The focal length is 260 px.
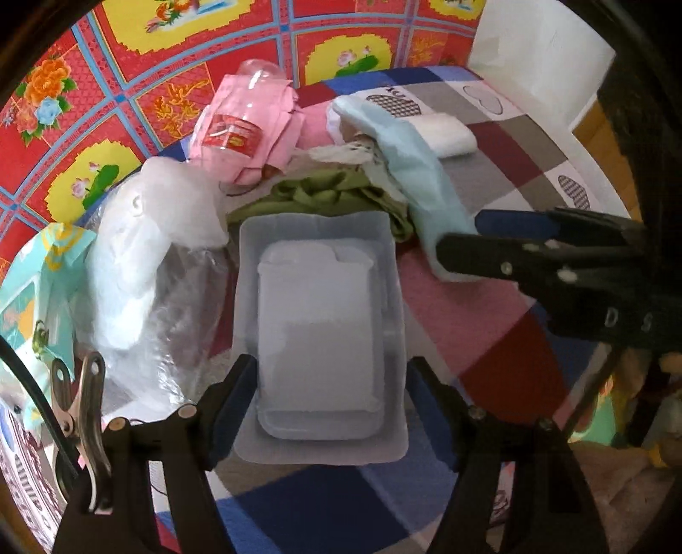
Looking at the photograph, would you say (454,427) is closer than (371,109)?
Yes

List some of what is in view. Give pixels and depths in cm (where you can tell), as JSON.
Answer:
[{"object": "clear plastic tray", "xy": [319, 323]}, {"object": "blue mask", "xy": [422, 188], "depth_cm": 11.6}, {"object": "pink wrapper", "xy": [272, 124], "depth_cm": 12.5}, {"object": "green wrapper", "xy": [337, 196], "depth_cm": 11.2}, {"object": "teal wipes packet", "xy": [38, 272]}, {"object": "white plastic bag", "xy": [141, 239], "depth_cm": 10.3}]

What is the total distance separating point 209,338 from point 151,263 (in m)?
0.053

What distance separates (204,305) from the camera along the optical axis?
0.134 metres

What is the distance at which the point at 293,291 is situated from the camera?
0.363 feet

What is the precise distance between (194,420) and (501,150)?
29.4 cm

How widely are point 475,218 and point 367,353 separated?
120mm

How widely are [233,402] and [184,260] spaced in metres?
0.087

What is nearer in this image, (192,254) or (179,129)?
(192,254)

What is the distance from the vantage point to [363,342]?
0.102 metres

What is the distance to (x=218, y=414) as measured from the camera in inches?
2.81

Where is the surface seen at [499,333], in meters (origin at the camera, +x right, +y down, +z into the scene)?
(0.105, 0.026, 0.136)

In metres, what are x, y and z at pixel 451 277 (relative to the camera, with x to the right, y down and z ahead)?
(0.069, -0.008, 0.138)

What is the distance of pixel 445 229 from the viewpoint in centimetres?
11.8

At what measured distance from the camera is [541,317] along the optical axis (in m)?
0.138

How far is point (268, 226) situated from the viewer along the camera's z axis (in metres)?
0.119

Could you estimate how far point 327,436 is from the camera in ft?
0.320

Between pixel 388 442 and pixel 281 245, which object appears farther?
pixel 281 245
